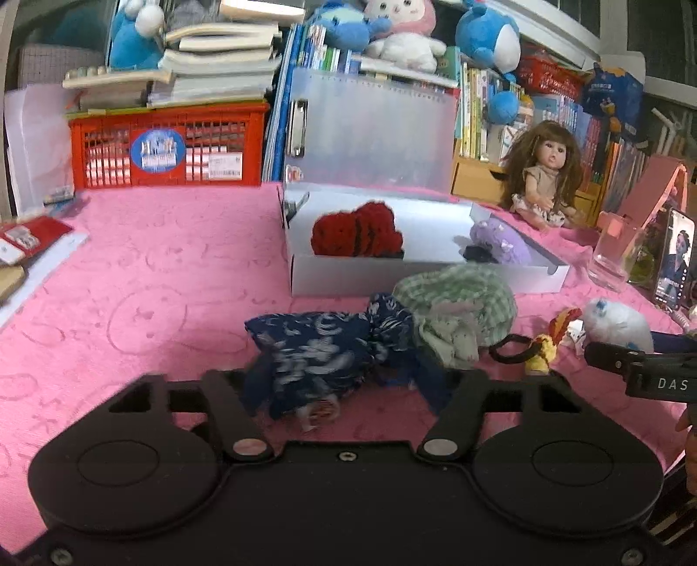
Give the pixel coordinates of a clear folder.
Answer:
[370,135]

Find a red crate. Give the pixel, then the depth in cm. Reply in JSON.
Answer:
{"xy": [170, 148], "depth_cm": 46.9}

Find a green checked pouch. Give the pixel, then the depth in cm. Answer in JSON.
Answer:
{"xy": [458, 305], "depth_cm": 18.0}

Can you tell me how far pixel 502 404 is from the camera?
80 mm

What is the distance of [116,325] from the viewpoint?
183 millimetres

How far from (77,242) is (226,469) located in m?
0.365

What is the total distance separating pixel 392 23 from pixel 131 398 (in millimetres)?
756

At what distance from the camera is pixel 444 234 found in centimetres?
42.2

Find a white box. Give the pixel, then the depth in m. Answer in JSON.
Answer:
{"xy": [356, 276], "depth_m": 0.251}

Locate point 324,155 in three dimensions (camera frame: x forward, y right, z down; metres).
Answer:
(0.538, -0.039, -0.207)

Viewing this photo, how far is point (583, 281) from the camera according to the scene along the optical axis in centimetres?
36.9

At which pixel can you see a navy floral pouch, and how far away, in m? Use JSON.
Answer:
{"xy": [323, 348], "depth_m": 0.146}

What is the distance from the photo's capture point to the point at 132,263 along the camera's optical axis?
0.257 meters

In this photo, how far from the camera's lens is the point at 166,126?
1.468 feet

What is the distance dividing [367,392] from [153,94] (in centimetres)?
54.0

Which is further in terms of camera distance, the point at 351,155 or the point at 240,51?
the point at 351,155

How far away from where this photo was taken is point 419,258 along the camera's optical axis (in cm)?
34.0

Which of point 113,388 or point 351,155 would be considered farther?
point 351,155

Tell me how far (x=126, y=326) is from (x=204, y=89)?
0.417 metres

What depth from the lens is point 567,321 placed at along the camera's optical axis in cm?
21.9

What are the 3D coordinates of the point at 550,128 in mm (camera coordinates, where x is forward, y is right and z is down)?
(541, 433, -311)

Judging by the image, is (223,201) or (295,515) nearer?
(295,515)
